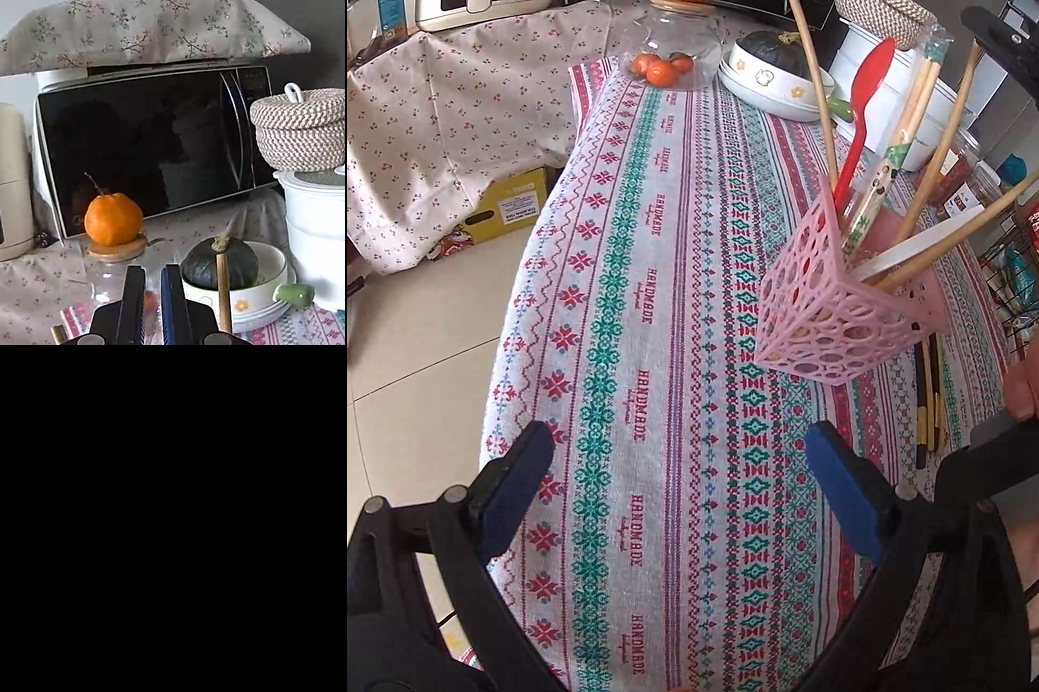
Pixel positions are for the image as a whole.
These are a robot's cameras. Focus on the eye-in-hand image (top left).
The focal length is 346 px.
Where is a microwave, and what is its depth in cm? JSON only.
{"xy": [153, 152], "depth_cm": 59.7}
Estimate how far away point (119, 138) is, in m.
0.570
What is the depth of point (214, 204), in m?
0.687
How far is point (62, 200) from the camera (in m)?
0.547
